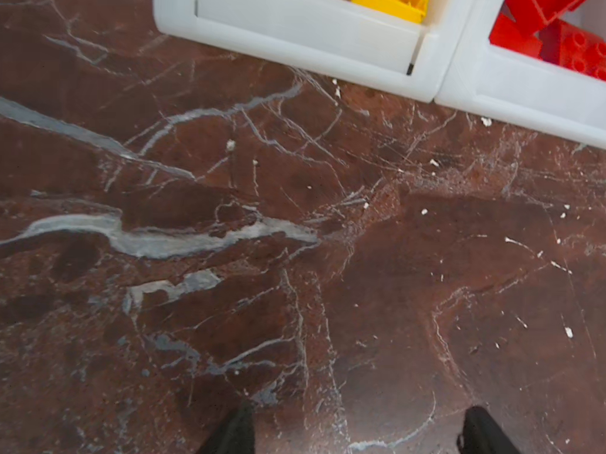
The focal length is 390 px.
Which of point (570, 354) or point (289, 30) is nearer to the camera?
point (289, 30)

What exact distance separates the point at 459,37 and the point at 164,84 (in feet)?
0.43

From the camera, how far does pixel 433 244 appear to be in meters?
0.19

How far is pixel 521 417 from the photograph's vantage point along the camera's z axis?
18.2 centimetres

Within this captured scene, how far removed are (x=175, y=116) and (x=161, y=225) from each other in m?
0.05

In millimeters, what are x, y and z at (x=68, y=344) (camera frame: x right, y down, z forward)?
(-86, 41, 164)

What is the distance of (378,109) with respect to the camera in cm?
19.8

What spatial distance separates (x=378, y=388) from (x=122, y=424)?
0.332 feet

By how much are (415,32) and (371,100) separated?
4.6 cm

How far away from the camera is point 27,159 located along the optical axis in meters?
0.17

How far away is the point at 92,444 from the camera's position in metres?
0.16

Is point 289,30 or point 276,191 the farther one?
point 276,191

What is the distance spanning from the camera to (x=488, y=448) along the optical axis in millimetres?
76

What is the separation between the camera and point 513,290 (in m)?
0.19

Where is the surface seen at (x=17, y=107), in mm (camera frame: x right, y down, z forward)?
(-114, -46, 176)

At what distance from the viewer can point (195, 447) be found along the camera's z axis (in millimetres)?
164

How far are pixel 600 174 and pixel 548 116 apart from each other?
0.242ft

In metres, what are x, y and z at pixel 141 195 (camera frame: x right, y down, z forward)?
(-0.066, -0.013, 0.176)

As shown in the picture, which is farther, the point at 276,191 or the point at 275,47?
the point at 276,191

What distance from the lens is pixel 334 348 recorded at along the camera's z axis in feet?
0.58

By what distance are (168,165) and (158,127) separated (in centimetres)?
1.7
